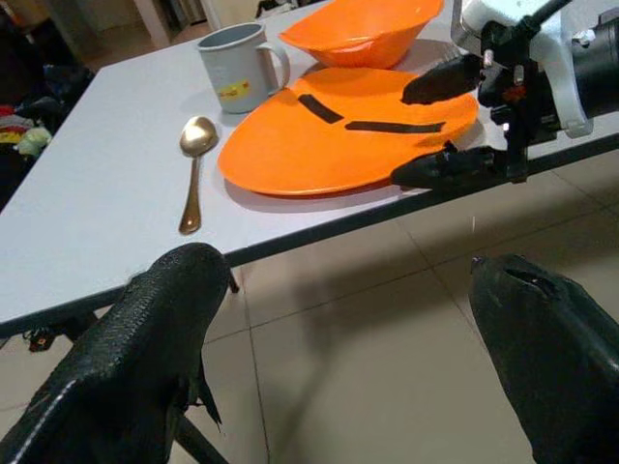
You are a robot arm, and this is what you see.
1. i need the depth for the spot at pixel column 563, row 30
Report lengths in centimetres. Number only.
20.6
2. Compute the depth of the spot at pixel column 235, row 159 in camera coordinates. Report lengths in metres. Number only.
0.387
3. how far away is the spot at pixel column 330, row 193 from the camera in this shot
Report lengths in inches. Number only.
12.8
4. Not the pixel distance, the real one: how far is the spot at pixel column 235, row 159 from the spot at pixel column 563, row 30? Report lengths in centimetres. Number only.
27.7
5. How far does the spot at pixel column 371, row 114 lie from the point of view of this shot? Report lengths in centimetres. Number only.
40.9
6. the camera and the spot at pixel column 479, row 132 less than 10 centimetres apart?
nope
